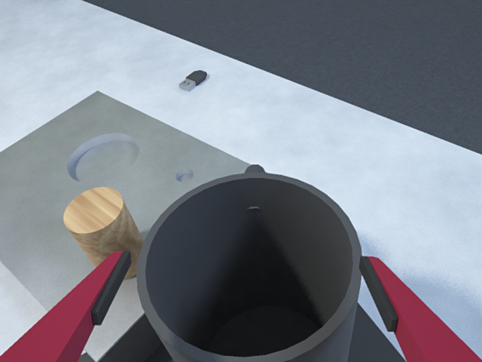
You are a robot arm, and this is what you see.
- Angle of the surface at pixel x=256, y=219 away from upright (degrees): 0
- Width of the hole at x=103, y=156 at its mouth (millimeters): 53
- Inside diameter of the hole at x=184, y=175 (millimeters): 12
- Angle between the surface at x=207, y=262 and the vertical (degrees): 0
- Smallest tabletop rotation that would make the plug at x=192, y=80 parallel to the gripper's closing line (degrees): 54
